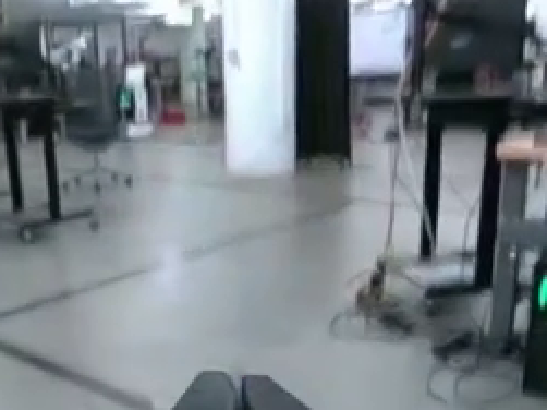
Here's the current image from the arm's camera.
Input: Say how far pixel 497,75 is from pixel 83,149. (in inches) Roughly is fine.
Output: The estimated distance from pixel 83,149 to pixel 497,75 is 161 inches.
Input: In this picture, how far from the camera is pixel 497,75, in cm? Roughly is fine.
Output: Pixel 497,75 appears at a camera distance of 324 centimeters.
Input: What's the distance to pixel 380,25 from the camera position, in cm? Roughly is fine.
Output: Pixel 380,25 appears at a camera distance of 682 centimeters.
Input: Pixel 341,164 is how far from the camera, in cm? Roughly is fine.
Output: Relative to the camera, pixel 341,164 sits at a depth of 710 centimeters.
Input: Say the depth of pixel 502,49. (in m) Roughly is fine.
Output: The z-distance from the camera to pixel 502,49 is 3.23 meters.
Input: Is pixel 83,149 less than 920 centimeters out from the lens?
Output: Yes.
